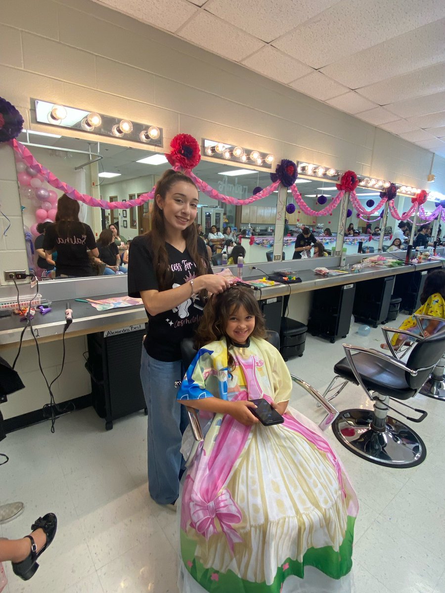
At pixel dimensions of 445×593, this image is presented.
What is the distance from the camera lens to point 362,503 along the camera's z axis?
5.24 feet

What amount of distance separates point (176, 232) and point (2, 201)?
1.31 meters

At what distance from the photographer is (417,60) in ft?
8.42

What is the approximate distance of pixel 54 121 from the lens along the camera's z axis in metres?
1.88

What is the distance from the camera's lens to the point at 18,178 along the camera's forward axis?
1837 millimetres

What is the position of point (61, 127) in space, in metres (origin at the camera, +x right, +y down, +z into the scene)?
(-1.03, -1.08, 1.92)

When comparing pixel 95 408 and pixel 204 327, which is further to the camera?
pixel 95 408

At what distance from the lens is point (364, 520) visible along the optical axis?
1.50 m

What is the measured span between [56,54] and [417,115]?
4165 millimetres

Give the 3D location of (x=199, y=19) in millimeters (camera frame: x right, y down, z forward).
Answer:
(-163, -1922, 2076)

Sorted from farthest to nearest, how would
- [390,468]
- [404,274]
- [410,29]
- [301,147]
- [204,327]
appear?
[404,274] → [301,147] → [410,29] → [390,468] → [204,327]

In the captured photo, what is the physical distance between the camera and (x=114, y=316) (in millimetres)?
1805

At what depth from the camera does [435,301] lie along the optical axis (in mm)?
2586

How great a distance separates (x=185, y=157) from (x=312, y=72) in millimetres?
1583

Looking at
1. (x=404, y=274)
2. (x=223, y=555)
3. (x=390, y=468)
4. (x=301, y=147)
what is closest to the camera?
(x=223, y=555)

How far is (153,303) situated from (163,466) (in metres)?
0.85

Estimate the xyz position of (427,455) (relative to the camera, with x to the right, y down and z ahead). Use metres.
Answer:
(1.34, 1.05, 1.96)

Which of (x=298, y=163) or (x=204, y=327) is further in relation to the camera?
(x=298, y=163)

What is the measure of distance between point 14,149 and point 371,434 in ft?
9.52

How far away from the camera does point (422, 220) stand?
6.17m

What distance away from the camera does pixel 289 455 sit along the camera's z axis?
1.07 meters

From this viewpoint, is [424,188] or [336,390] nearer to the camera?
[336,390]

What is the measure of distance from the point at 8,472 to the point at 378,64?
414 cm
